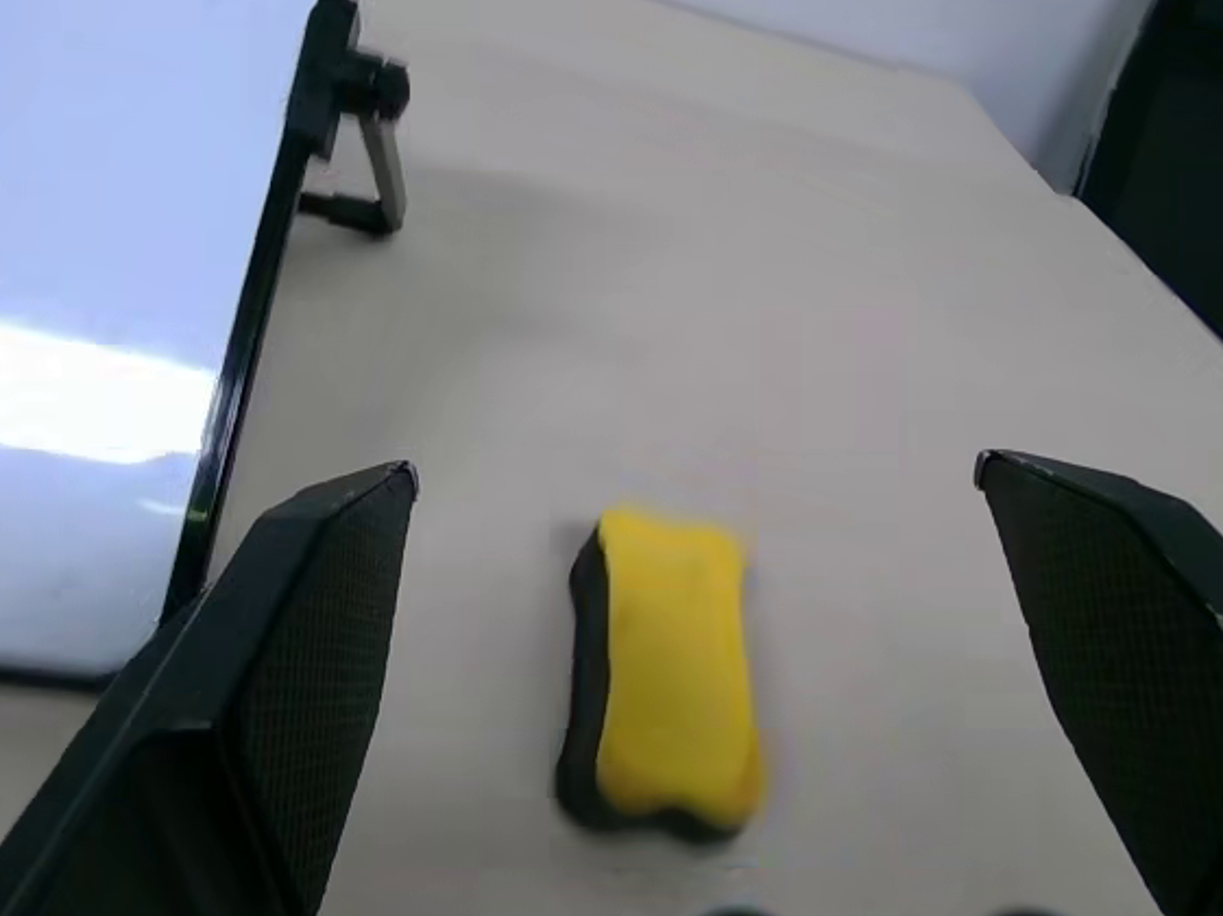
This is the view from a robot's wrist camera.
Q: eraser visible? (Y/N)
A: Y
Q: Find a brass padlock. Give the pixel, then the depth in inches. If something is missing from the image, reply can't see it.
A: can't see it
